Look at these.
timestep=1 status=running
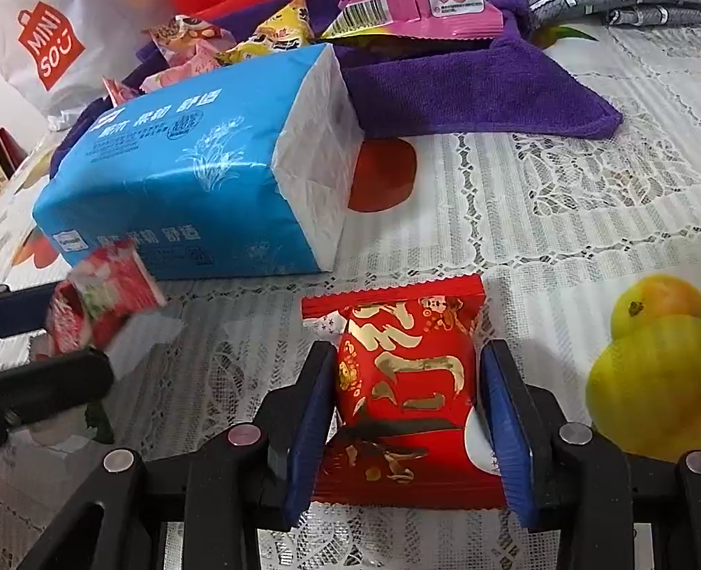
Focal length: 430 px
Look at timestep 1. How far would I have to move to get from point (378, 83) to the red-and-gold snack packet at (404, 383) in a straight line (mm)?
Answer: around 143 mm
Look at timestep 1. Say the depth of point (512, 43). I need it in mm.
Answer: around 161 mm
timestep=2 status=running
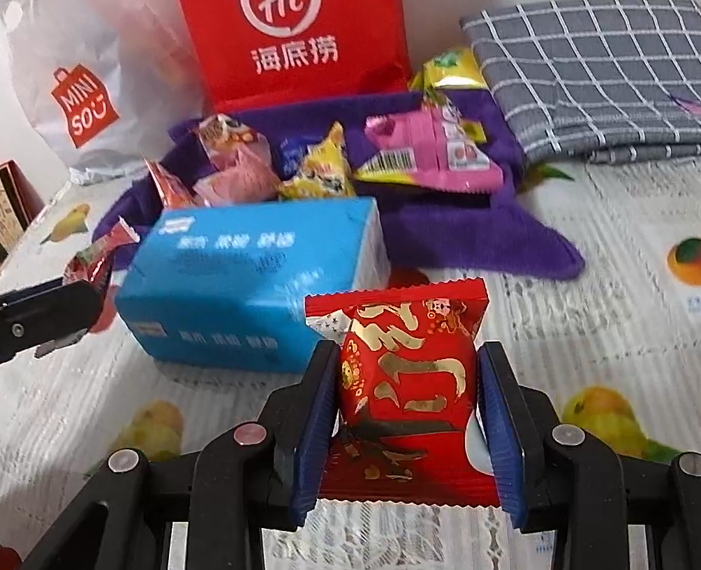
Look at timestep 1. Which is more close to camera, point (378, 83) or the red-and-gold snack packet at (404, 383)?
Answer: the red-and-gold snack packet at (404, 383)
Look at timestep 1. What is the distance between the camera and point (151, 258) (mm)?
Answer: around 179 mm
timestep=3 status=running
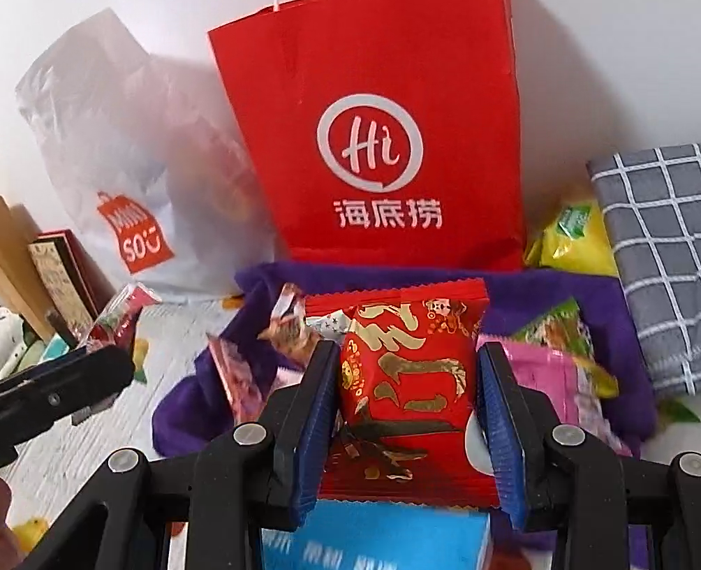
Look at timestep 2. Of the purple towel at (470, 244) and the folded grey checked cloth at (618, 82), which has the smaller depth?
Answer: the purple towel
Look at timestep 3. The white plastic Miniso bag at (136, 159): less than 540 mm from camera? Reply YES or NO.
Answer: YES
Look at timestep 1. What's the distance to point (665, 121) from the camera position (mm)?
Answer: around 154 mm
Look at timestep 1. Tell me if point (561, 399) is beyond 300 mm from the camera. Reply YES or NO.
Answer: NO
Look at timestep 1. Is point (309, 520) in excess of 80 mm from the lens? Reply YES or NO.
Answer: YES
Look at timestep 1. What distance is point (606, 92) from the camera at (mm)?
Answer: around 179 mm
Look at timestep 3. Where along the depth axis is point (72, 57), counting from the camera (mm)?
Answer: around 274 mm
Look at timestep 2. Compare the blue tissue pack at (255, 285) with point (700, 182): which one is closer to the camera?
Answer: the blue tissue pack at (255, 285)
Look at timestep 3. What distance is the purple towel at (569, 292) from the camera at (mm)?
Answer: around 316 mm
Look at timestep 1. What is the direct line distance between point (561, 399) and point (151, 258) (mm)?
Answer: around 170 mm
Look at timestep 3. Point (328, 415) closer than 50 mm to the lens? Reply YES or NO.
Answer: NO
